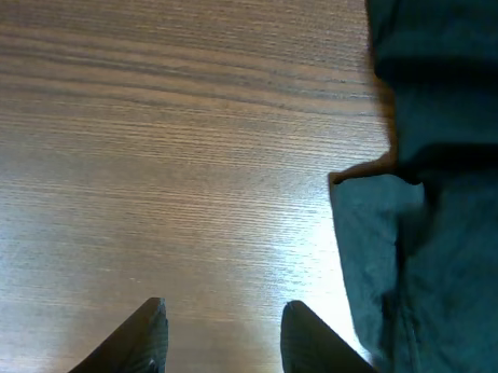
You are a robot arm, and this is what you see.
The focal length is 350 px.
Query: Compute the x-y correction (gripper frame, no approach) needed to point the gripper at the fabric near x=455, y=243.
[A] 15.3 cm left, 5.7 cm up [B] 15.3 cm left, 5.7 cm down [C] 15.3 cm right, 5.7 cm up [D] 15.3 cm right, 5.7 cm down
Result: D
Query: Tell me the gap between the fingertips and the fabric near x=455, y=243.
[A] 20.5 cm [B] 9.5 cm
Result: A
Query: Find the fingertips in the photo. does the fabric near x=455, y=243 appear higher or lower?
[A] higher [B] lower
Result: A
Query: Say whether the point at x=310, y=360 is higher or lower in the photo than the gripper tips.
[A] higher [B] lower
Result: B
